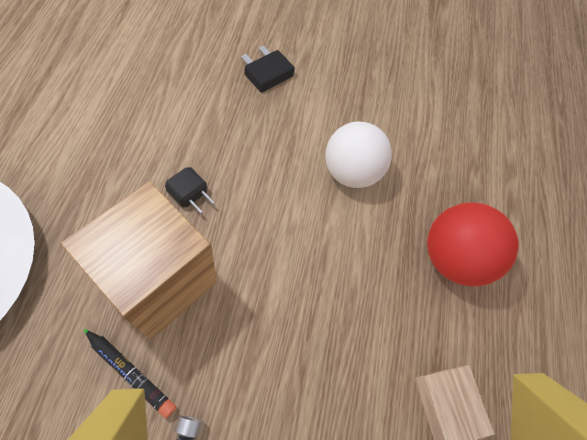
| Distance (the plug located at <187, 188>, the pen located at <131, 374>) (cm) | 14.4 |
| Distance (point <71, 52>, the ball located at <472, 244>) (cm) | 40.1 |
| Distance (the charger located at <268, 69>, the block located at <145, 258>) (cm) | 24.5 |
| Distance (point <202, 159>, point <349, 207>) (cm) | 13.9 |
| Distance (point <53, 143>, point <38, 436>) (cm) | 22.9 |
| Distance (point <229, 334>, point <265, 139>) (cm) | 17.9 |
